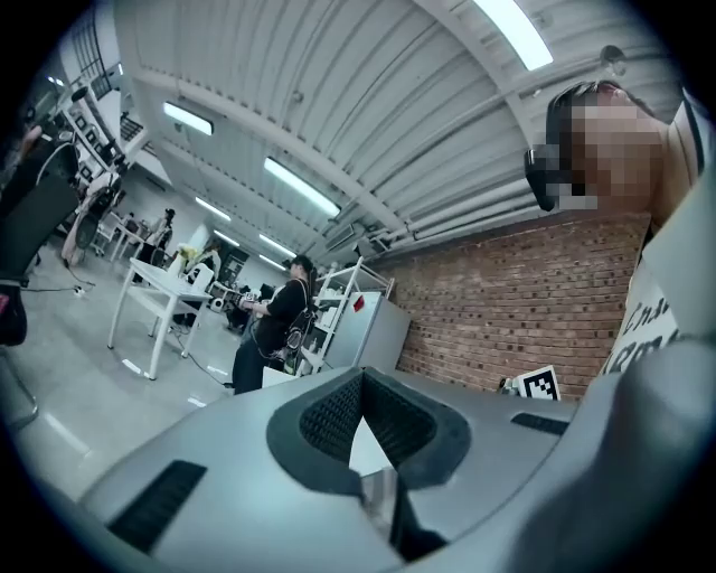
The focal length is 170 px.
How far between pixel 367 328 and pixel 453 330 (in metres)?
0.81

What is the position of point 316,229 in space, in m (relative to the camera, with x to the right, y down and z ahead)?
(-1.034, -1.249, 3.763)

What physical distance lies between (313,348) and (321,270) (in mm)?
2042

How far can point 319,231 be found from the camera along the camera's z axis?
3.74 metres

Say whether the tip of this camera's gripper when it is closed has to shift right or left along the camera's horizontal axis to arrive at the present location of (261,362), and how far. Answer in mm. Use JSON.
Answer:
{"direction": "left", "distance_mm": 803}

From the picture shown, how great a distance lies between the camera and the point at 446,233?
1821 mm

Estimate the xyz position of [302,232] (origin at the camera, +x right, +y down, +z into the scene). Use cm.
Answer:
(-141.5, -125.8, 391.9)

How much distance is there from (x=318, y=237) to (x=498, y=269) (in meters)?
3.59

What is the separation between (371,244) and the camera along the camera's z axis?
9.308ft

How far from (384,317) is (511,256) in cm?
134.0

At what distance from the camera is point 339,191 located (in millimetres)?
2402

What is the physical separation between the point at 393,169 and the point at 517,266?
169.4 centimetres

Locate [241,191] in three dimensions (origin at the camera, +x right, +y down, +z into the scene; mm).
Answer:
(-2627, -2021, 3004)

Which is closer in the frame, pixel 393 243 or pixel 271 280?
pixel 393 243

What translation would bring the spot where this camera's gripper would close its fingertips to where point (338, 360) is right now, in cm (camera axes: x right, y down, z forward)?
(-22.4, 69.8, 144.2)

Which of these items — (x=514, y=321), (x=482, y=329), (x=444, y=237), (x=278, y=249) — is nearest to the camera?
(x=514, y=321)

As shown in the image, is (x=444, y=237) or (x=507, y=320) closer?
(x=507, y=320)

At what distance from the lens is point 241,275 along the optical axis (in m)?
4.38

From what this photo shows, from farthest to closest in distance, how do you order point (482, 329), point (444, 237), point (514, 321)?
point (444, 237) > point (482, 329) > point (514, 321)

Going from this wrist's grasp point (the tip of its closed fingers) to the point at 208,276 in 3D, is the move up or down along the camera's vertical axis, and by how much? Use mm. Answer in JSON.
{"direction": "up", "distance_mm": 124}

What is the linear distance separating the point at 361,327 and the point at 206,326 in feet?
10.65

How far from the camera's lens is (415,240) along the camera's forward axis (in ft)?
7.09

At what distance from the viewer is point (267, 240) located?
14.070ft

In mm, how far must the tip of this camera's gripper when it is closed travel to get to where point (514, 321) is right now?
1516

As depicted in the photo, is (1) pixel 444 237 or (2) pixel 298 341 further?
(1) pixel 444 237

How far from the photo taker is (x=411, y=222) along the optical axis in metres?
2.06

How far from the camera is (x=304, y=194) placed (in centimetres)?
211.5
